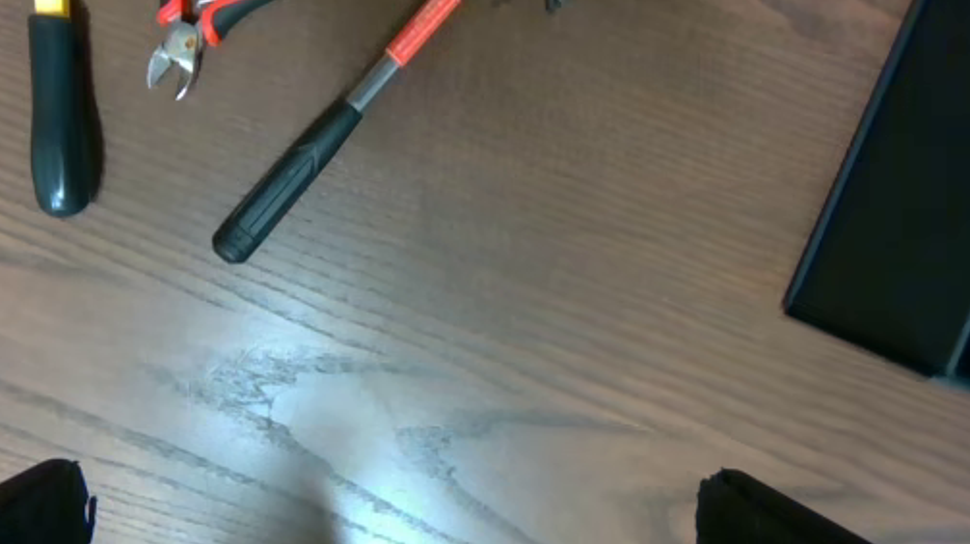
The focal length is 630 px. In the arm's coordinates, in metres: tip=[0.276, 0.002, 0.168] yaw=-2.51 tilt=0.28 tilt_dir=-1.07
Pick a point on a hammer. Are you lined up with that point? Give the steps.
Hammer: pixel (265, 207)
Spot straight below the gripper: (378, 282)
Gap right in the picture ~ -0.047 m
Gap up in the picture ~ 0.033 m
Picture right, in the arm's axes = (cos(yaw), sin(yaw)) = (cos(-2.51), sin(-2.51)) = (-0.807, -0.590)
Picture up, in the arm's axes = (-sin(yaw), cos(yaw)) = (0.590, -0.807)
Move = gap right * picture right + gap up * picture up = -0.047 * (-0.807, -0.590) + 0.033 * (0.590, -0.807) = (0.057, 0.001) m
Target = tip + move = (0.276, 0.002) + (0.057, 0.001) = (0.333, 0.003) m
Distance to move = sqrt(0.057**2 + 0.001**2) = 0.057 m
Lined up (within 0.02 m)? 0.057 >= 0.02, so no
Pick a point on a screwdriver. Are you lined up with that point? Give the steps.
Screwdriver: pixel (64, 153)
Spot straight below the gripper: (378, 282)
Gap right in the picture ~ -0.123 m
Gap up in the picture ~ 0.054 m
Picture right, in the arm's axes = (cos(yaw), sin(yaw)) = (cos(-2.51), sin(-2.51)) = (-0.807, -0.590)
Picture up, in the arm's axes = (-sin(yaw), cos(yaw)) = (0.590, -0.807)
Move = gap right * picture right + gap up * picture up = -0.123 * (-0.807, -0.590) + 0.054 * (0.590, -0.807) = (0.131, 0.029) m
Target = tip + move = (0.276, 0.002) + (0.131, 0.029) = (0.407, 0.031) m
Distance to move = sqrt(0.131**2 + 0.029**2) = 0.134 m
Lined up (within 0.02 m)? 0.134 >= 0.02, so no
